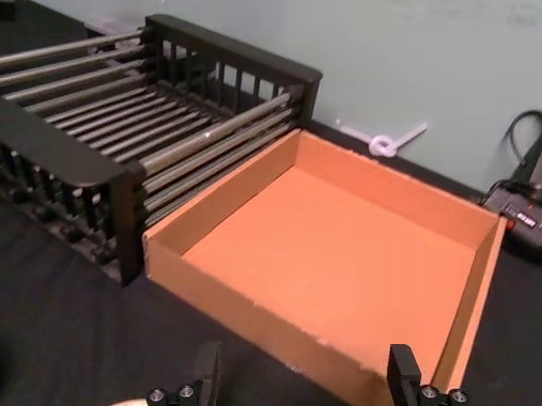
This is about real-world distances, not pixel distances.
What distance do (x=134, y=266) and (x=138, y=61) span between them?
28.4cm

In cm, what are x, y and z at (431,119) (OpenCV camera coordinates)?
(16.8, -8.8, 44.0)

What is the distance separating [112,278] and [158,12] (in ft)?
1.503

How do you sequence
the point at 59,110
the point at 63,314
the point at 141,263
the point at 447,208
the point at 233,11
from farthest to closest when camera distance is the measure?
the point at 233,11 > the point at 59,110 > the point at 447,208 > the point at 141,263 > the point at 63,314

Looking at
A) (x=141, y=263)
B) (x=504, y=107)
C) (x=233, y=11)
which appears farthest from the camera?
(x=233, y=11)

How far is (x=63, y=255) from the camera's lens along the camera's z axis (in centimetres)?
29.7

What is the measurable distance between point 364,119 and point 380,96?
0.111 ft

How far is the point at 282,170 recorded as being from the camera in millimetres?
408

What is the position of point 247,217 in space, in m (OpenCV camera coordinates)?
(-0.019, 0.012, 0.353)

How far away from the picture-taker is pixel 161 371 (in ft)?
0.768

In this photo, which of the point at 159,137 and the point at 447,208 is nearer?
the point at 447,208

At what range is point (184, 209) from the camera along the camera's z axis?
28.9cm

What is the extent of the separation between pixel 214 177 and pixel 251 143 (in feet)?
0.164

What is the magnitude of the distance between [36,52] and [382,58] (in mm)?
325

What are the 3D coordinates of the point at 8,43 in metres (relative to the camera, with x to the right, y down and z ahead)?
(-0.357, -0.217, 0.600)

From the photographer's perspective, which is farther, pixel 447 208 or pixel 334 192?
pixel 334 192

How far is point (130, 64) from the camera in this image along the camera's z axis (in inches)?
18.48

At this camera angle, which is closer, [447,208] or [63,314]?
[63,314]

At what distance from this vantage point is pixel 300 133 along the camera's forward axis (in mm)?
408

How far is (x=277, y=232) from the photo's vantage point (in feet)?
1.125

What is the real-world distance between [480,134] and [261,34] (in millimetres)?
279

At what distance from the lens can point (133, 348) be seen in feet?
0.800

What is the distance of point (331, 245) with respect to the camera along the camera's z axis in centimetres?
33.9
